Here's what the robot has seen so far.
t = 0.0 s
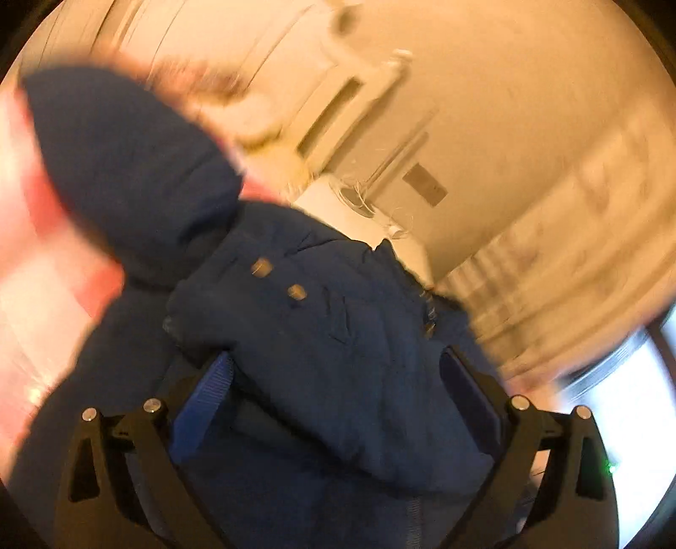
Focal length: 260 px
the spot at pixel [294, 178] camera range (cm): 76
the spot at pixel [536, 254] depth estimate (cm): 66
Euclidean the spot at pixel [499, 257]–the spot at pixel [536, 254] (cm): 14
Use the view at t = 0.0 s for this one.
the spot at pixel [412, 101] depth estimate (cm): 73
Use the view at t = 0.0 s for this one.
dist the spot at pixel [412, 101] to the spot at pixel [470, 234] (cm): 58
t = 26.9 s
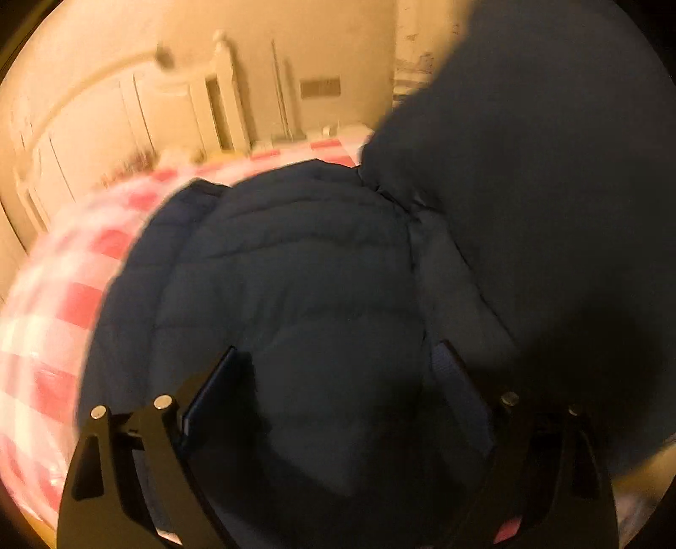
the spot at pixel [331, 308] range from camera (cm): 12
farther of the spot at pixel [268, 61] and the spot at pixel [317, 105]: spot at pixel [317, 105]
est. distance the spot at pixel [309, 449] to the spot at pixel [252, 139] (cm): 121
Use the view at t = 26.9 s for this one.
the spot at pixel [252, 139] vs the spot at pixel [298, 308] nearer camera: spot at pixel [298, 308]
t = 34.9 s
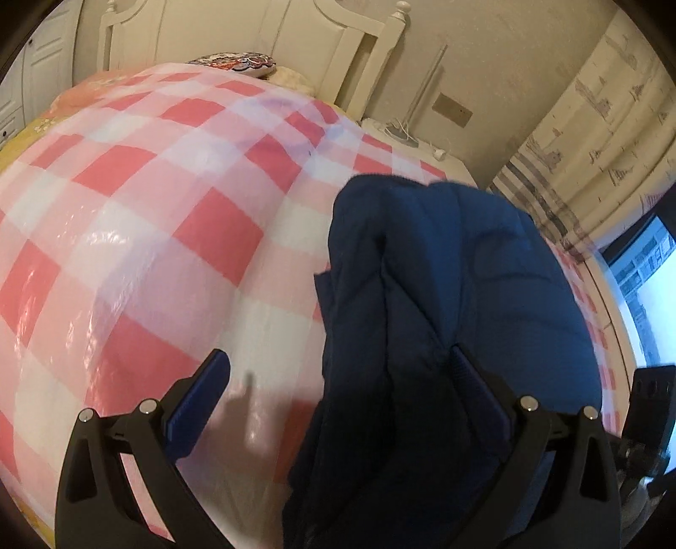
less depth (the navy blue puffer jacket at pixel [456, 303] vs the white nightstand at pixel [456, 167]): navy blue puffer jacket
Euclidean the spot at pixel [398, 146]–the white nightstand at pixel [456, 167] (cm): 30
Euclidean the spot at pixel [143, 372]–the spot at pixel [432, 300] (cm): 15
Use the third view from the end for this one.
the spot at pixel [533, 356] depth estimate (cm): 50
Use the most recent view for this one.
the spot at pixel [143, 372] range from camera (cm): 10
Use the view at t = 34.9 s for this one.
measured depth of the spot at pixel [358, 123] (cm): 91
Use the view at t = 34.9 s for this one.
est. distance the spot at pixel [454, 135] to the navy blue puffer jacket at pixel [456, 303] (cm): 116
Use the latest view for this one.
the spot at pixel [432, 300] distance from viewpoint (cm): 12
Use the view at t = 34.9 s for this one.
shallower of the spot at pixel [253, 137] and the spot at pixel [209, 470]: spot at pixel [209, 470]
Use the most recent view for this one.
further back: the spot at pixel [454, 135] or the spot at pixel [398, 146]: spot at pixel [454, 135]
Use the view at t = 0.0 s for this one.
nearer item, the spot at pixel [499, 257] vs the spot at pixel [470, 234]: spot at pixel [499, 257]
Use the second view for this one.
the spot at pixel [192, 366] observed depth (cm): 10
